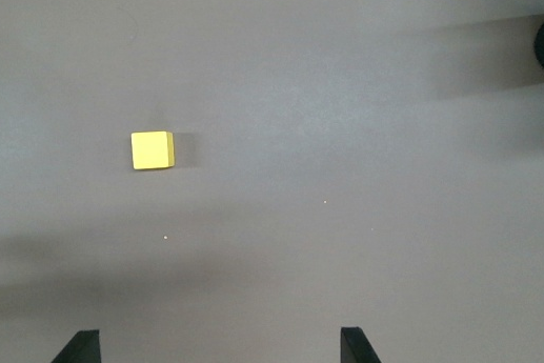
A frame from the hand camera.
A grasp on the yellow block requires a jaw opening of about 55 millimetres.
